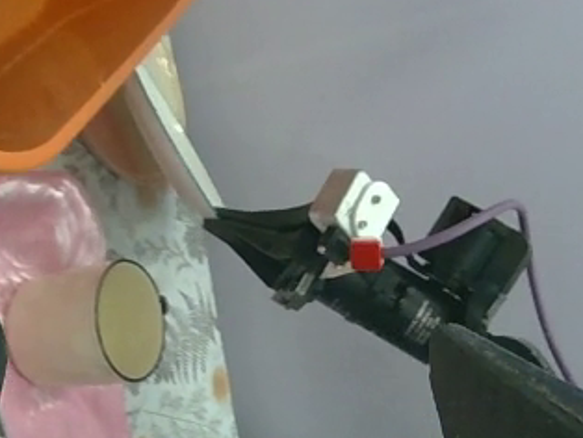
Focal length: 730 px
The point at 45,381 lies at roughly 0.51 m from the camera.
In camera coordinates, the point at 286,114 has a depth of 0.84 m.
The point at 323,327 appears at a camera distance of 0.84 m.
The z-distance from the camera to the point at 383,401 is 0.82 m.
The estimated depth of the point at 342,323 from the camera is 0.83 m.
